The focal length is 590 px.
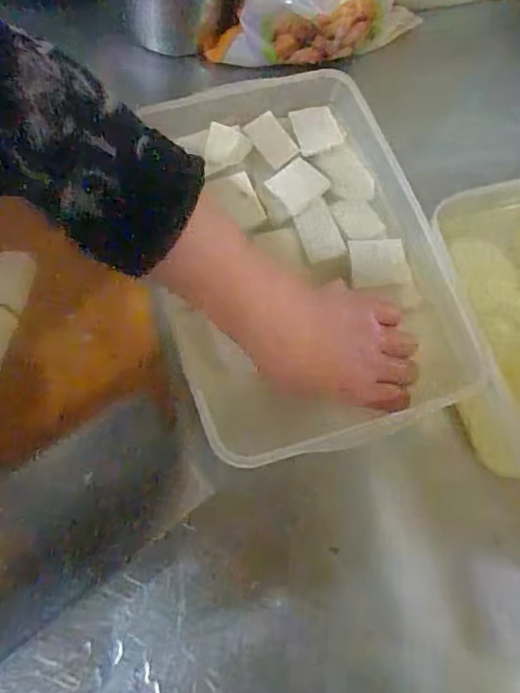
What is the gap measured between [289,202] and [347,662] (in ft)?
1.053

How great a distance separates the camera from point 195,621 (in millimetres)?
432

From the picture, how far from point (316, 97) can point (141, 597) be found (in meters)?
0.398

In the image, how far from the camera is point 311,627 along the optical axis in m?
0.442

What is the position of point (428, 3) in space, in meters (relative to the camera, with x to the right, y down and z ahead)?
(0.183, -0.377, 0.607)

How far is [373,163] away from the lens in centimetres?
45.8

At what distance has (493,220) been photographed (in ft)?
1.584

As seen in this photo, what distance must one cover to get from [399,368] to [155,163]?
8.30 inches

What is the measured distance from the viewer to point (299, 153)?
1.487 ft

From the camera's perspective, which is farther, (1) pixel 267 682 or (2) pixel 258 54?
(2) pixel 258 54

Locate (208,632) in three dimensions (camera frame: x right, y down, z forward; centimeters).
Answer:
(-3.8, 18.9, 43.2)

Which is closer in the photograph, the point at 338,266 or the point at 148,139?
the point at 148,139

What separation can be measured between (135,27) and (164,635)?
521mm

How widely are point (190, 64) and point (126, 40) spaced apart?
0.069 meters

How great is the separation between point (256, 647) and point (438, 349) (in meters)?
0.238

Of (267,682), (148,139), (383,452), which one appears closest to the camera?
(148,139)

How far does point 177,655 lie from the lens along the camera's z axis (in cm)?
42.6

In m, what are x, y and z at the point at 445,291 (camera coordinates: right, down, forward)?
(0.131, -0.044, 0.433)

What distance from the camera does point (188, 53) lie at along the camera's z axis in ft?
1.804

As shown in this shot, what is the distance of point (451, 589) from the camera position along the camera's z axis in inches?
18.56

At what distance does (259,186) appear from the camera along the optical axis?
0.437 metres

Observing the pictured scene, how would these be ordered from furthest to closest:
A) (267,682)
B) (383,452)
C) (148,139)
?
(383,452), (267,682), (148,139)

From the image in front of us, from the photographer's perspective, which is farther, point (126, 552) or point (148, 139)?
point (126, 552)
